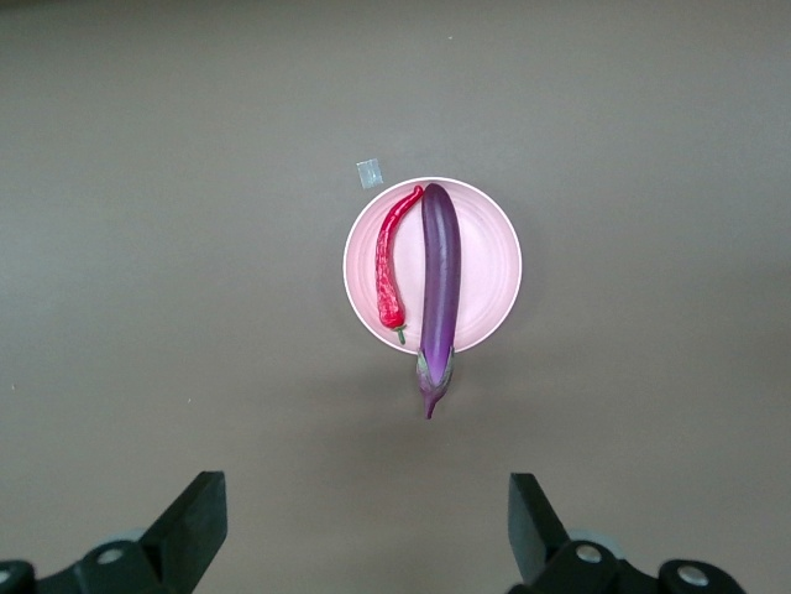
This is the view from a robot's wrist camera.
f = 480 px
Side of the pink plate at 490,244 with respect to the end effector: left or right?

right

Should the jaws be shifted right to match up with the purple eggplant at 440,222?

yep

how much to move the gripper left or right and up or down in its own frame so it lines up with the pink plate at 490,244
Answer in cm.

11.2 centimetres to the right, 9.4 centimetres up

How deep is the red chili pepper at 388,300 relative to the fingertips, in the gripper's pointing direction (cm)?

approx. 37.2 centimetres

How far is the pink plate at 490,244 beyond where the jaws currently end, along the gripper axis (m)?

approx. 0.387 metres

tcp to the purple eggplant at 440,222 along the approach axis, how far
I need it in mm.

approx. 357 millimetres

